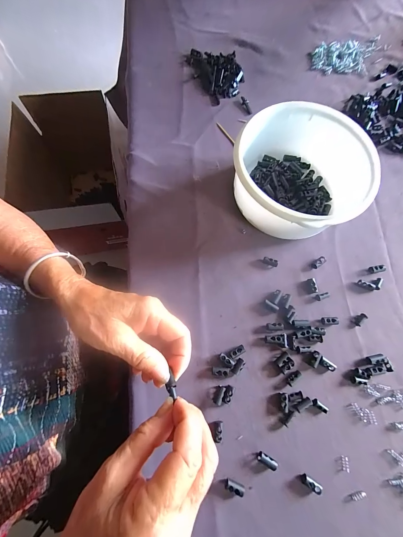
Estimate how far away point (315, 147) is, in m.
0.254
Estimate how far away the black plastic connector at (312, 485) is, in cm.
22.8
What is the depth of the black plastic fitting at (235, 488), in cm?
22.4
